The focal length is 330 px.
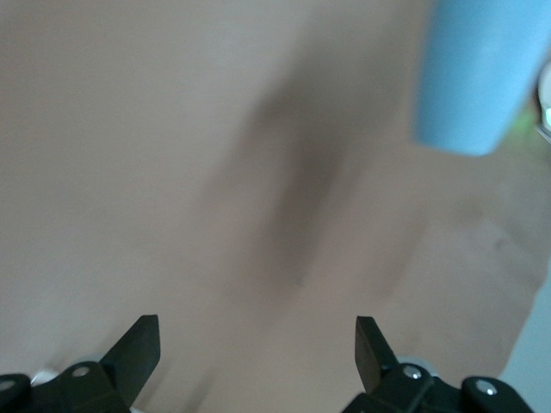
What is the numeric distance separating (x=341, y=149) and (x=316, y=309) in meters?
0.287

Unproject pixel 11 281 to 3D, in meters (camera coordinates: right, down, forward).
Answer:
(-0.364, 0.098, 0.451)

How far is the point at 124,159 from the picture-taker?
1.614 feet

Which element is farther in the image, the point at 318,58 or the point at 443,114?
the point at 318,58

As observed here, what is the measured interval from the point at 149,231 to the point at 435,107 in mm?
413

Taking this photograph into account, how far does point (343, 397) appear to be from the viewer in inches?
23.76

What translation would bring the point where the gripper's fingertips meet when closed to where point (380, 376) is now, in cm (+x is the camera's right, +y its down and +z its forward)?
(4.6, -0.5, -5.0)

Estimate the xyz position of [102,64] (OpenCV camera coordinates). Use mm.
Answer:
(-257, -213, 482)

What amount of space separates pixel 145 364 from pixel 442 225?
0.656 meters

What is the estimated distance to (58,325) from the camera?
46.8 centimetres

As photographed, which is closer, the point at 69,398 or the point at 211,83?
the point at 69,398

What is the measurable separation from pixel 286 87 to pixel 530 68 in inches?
14.63

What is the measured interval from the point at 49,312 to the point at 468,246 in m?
0.753

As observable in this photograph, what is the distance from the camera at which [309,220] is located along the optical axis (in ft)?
1.903

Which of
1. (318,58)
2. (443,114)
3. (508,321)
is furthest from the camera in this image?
(508,321)

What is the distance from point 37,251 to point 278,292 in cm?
36.0

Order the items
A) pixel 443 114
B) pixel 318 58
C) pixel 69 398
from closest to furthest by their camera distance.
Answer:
pixel 69 398, pixel 443 114, pixel 318 58

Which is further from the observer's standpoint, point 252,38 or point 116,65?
point 252,38

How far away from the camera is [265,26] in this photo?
55.3 centimetres

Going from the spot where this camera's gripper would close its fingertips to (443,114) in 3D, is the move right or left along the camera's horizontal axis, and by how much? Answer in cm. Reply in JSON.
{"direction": "right", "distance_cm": 15.3}

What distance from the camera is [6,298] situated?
450 millimetres

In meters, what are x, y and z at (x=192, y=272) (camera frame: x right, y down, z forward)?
(-0.134, 0.097, 0.522)

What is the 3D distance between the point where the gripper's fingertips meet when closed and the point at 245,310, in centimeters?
39.9

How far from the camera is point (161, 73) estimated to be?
50.6 centimetres

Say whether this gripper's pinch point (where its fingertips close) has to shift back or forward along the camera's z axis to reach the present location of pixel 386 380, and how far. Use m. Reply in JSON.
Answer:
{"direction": "back", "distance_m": 0.060}

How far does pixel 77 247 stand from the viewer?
0.474 meters

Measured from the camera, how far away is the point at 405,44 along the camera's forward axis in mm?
635
